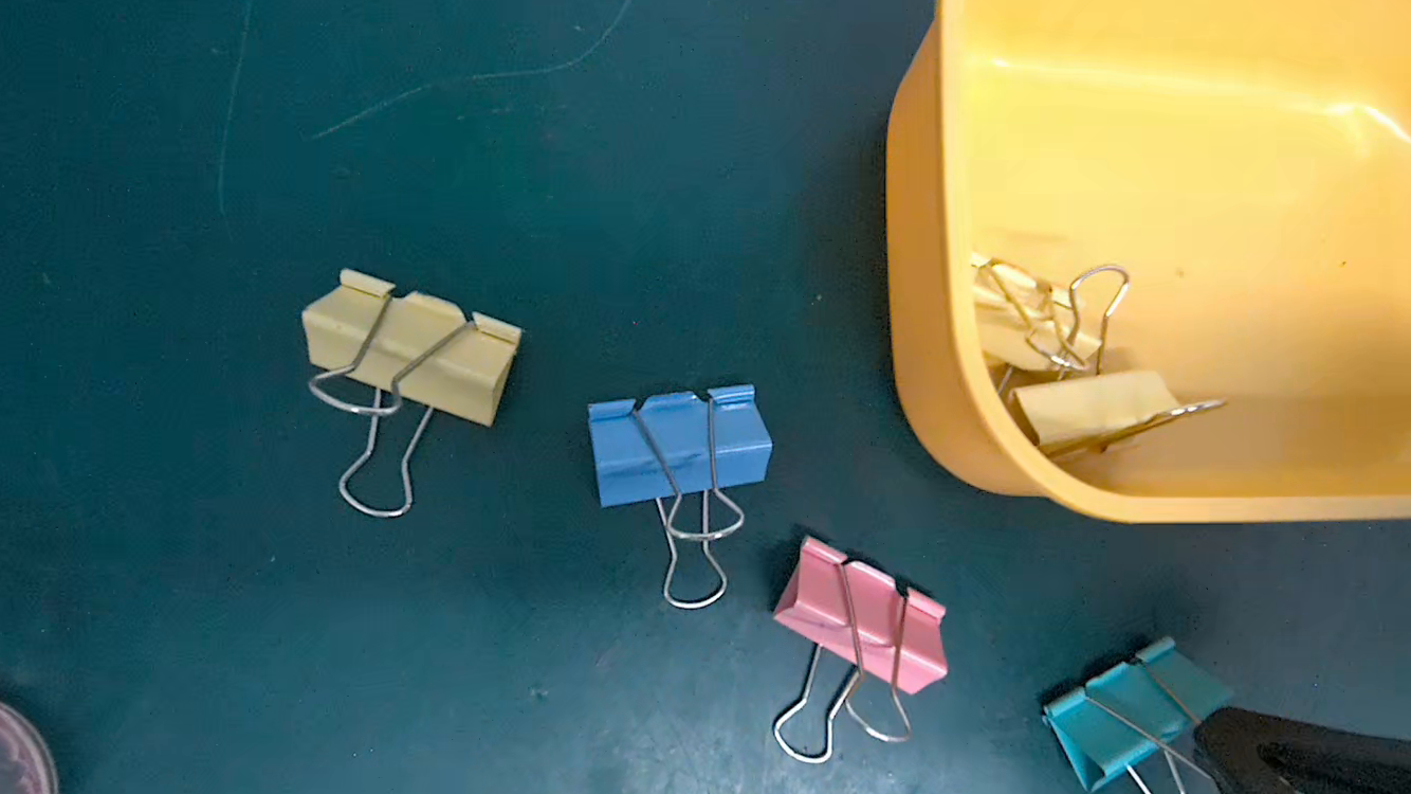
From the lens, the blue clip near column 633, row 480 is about 205 mm away.
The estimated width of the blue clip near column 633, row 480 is 28 mm.
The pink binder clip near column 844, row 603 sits 213 mm from the camera.
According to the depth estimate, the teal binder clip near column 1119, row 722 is 228 mm from the camera.
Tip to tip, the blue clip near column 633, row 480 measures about 50 mm.
